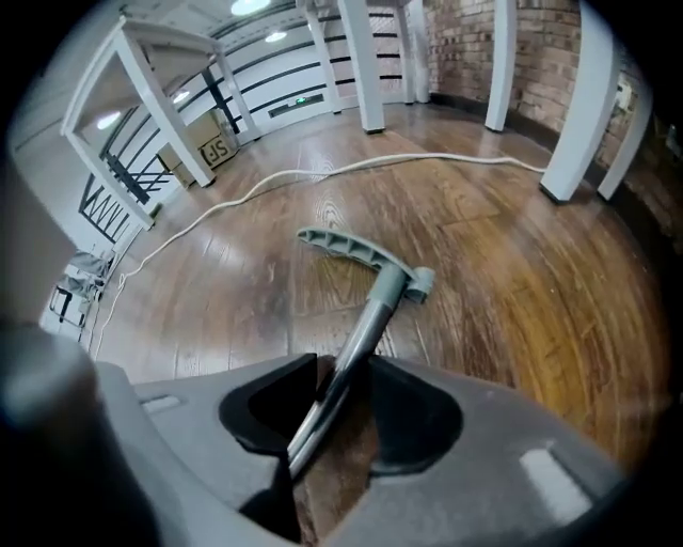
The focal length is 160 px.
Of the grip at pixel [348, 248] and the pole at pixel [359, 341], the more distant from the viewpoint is the grip.
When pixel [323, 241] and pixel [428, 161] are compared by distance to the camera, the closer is pixel [323, 241].
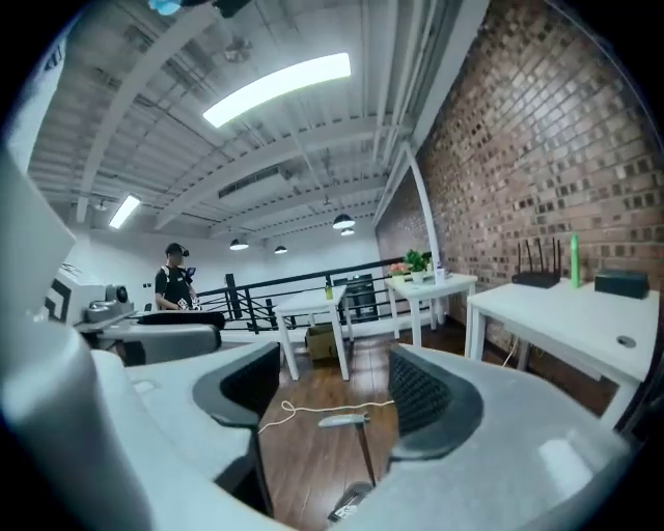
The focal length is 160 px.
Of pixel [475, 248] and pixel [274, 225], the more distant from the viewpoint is pixel [274, 225].
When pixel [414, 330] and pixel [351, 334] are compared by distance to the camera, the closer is pixel [414, 330].
